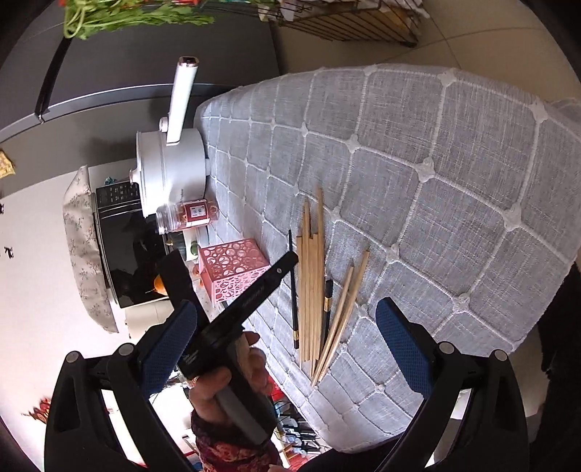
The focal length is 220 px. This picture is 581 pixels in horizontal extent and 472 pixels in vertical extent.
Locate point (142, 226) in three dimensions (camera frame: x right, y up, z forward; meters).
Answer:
(-0.515, 0.050, 0.682)

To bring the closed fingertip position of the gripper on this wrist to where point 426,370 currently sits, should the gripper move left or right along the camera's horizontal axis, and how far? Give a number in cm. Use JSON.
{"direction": "right", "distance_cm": 4.8}

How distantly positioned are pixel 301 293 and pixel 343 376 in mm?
132

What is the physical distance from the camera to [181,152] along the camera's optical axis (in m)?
0.454

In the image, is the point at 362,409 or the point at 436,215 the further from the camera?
the point at 362,409

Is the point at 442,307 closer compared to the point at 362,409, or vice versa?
the point at 442,307

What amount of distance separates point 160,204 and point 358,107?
1.611ft

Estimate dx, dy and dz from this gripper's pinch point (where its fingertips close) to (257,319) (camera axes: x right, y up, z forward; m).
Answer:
(-0.064, -0.137, 0.334)

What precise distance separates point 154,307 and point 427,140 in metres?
0.993

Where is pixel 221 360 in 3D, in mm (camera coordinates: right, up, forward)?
(-58, -108, 173)

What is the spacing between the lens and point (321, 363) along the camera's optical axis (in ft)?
0.919

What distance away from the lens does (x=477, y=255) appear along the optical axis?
0.352 feet

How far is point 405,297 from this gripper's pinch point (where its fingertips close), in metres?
0.105

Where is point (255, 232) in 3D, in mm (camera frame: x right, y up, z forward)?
(-53, 12, 381)

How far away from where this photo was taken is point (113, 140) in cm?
59.5

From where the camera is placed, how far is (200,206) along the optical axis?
489mm

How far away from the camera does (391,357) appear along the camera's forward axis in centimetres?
18.3

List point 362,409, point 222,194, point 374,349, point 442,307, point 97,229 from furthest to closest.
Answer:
point 97,229 → point 222,194 → point 362,409 → point 374,349 → point 442,307

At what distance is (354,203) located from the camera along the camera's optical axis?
193 millimetres

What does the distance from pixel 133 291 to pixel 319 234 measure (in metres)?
0.751

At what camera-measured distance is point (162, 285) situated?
624mm

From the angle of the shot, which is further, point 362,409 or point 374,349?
point 362,409

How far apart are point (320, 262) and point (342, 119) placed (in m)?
0.154

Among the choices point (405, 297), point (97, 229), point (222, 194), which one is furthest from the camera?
point (97, 229)

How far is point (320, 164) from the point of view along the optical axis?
0.220m

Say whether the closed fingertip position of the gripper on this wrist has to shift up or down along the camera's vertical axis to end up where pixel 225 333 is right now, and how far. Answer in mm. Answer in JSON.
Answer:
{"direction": "down", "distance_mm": 42}

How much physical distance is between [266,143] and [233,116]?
125 millimetres
